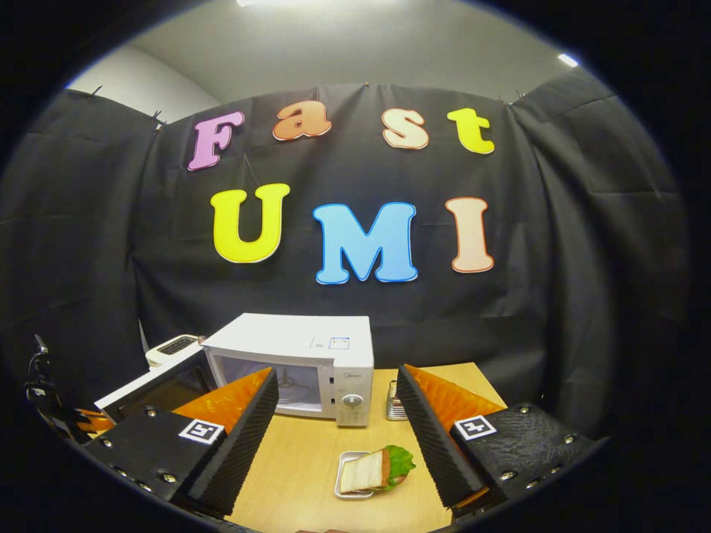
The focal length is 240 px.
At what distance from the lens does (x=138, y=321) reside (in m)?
0.628

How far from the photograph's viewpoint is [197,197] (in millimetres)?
726

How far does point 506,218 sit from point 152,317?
150.3 cm

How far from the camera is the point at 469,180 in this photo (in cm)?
76.7

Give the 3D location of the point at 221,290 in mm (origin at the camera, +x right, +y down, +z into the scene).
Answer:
(-485, 99, 762)

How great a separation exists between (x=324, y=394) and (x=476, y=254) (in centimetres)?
71.0

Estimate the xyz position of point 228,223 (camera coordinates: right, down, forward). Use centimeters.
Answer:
(-44.6, -17.8, 74.1)

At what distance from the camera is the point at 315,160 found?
0.747 meters

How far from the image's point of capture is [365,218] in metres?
0.773

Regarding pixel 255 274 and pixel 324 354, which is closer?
pixel 324 354

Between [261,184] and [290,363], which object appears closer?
[290,363]

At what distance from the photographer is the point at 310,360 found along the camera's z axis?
449mm

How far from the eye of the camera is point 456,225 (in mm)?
779

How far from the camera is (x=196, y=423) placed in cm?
5.8

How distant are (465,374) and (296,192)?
93.5 centimetres

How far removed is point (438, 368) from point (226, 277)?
2.825 ft

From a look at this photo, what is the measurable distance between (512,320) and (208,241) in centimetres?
120.9

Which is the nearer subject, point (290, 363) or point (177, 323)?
point (290, 363)

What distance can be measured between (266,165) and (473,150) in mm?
796

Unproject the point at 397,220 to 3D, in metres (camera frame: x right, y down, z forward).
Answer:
(0.142, -0.176, 0.777)

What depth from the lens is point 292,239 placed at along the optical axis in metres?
0.767
